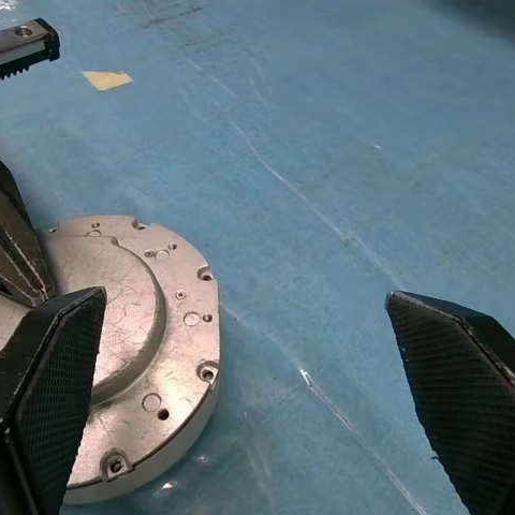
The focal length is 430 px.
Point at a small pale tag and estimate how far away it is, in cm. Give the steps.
Location: (107, 78)
Endpoints: (88, 81), (133, 81)
Size in pixels = 133 - 88 = 45 px
Physical size ≈ 3.2 cm
Distance from the camera = focal length · physical size / size in pixels = 430 · 3.2 / 45 = 30.6 cm
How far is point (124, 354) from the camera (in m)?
0.119
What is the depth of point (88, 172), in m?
0.243
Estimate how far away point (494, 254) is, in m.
0.214
